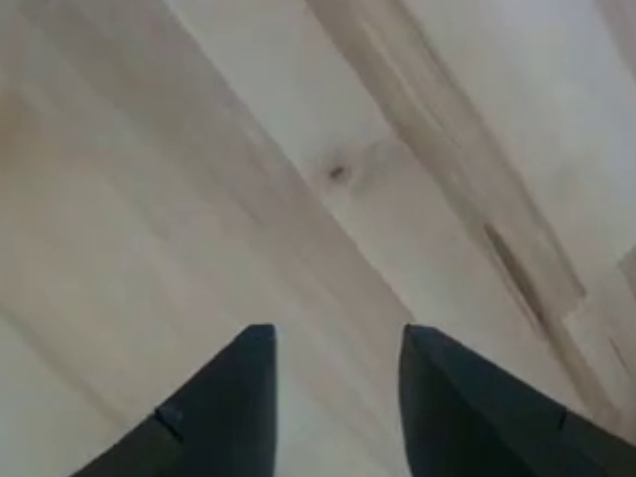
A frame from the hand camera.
The spot at pixel (x=105, y=14) — depth? Answer: Roughly 7.2 inches
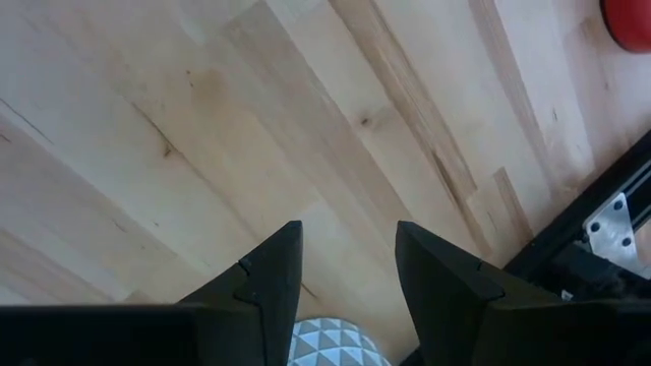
The spot at pixel (x=278, y=266) — depth? Answer: Roughly 2.9 inches
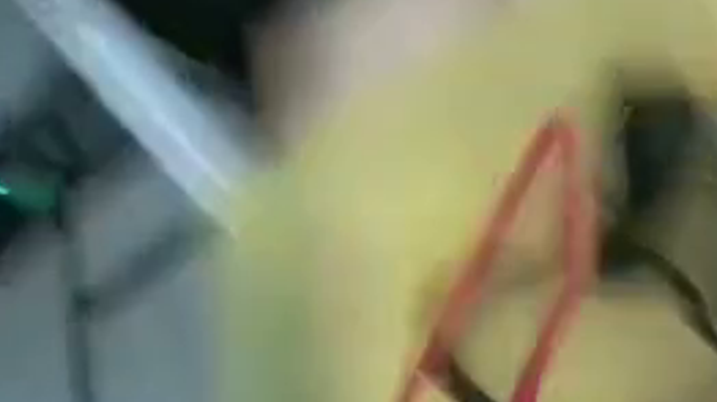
The spot at pixel (x=548, y=299) — depth? Answer: Roughly 11.1 inches
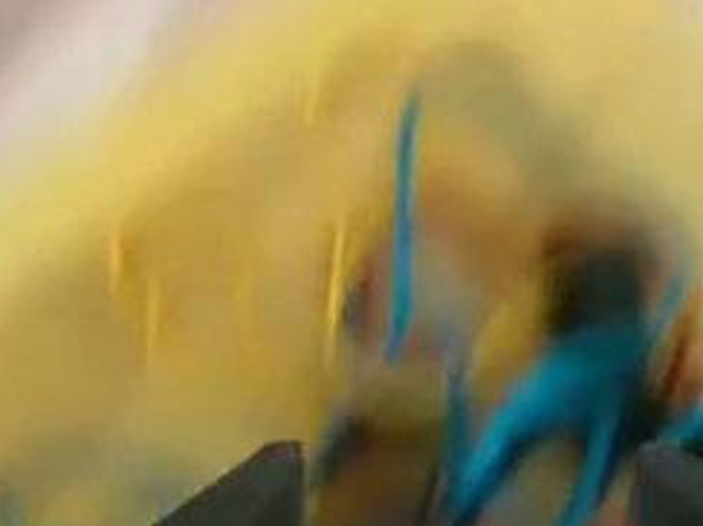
The spot at pixel (x=455, y=122) — depth? Answer: Roughly 8.9 inches
